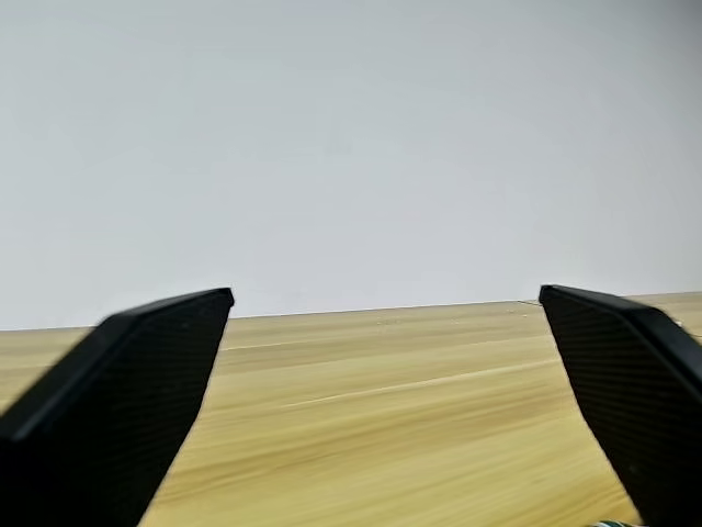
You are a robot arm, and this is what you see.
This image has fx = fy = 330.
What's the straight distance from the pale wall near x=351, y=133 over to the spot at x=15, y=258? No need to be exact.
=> Looks like 59cm.
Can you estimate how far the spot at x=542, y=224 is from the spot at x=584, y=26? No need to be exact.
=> I get 46cm.
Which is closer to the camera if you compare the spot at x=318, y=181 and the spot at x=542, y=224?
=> The spot at x=318, y=181 is the nearer one.
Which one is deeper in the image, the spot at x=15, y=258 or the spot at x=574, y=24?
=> The spot at x=574, y=24, I'd say.
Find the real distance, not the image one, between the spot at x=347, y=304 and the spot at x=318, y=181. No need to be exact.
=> 27cm or so.
